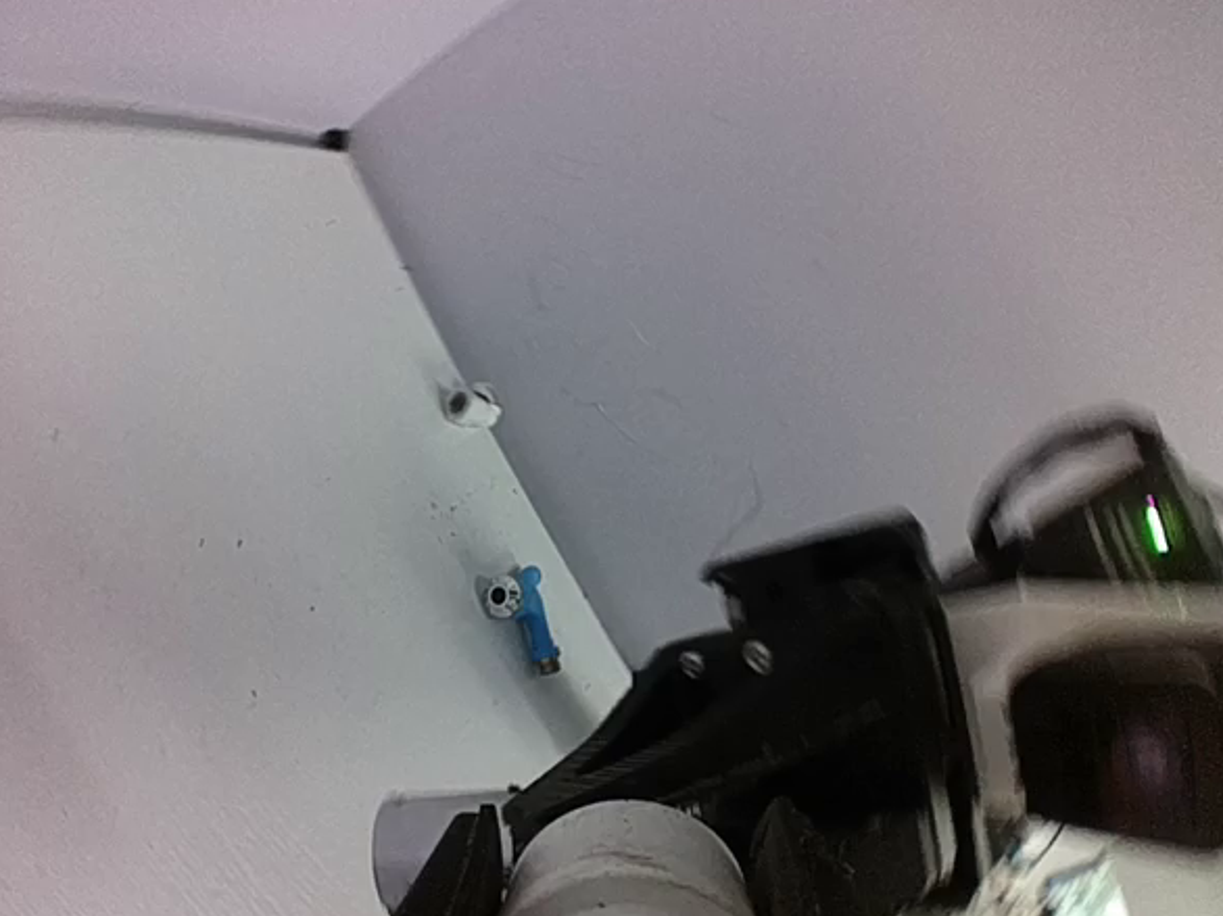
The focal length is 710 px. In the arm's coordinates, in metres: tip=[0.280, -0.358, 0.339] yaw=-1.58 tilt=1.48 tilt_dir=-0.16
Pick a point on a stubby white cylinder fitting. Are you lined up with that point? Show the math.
Stubby white cylinder fitting: pixel (627, 900)
Going straight down, the gripper lands at: (28, 909)
Gap right in the picture ~ -0.012 m, ignoring height (the point only appears right of the landing spot because of the viewpoint)
Gap up in the picture ~ -0.014 m
Picture right, in the arm's axes = (cos(yaw), sin(yaw)) = (cos(-1.58), sin(-1.58)) = (-0.009, -1.000)
Picture up, in the arm's axes = (-sin(yaw), cos(yaw)) = (1.000, -0.009)
Move = gap right * picture right + gap up * picture up = -0.012 * (-0.009, -1.000) + (-0.014) * (1.000, -0.009) = (-0.014, 0.012) m
Goal = tip + move = (0.280, -0.358) + (-0.014, 0.012) = (0.266, -0.346) m
Length of the move = sqrt((-0.014)**2 + 0.012**2) = 0.018 m
Lined up (within 0.02 m)? 0.018 < 0.02, so yes
